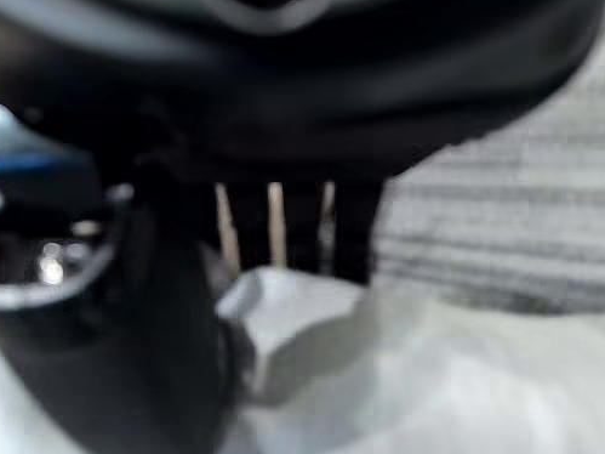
The depth of the surface at (6, 180) is 64 mm.
Seen from the camera, the surface at (360, 219) lies at a depth of 120 mm.
The camera's distance to the surface at (591, 307) is greater than its distance to the surface at (142, 389) by 192 mm.
The estimated depth of the surface at (21, 237) from the camera is 67 mm.
Going straight from the surface at (142, 389) to the surface at (100, 404) covers 9 mm.
The camera is separated from the surface at (46, 175) by 64 mm.
